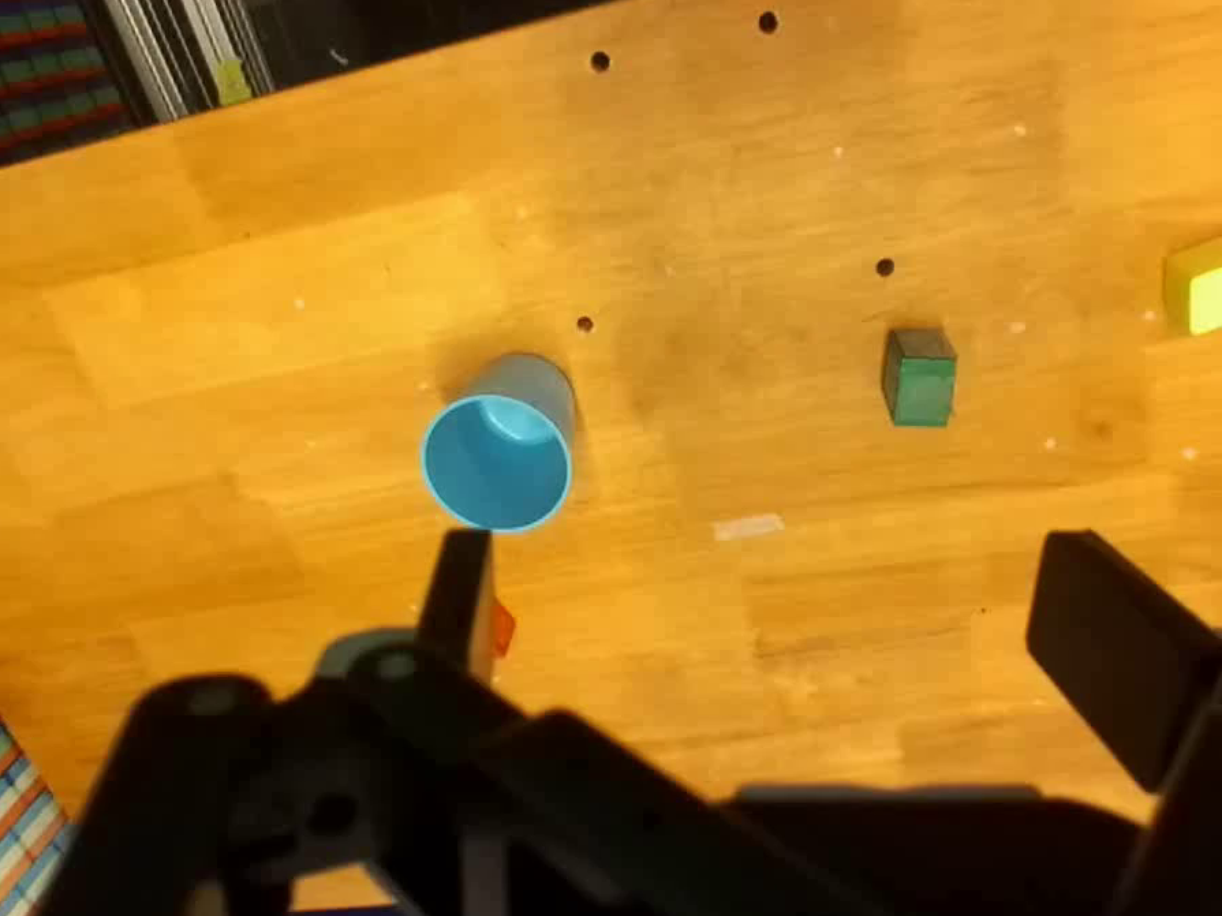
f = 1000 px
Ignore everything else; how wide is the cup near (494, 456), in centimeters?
9.9cm
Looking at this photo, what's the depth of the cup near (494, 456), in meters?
0.600m
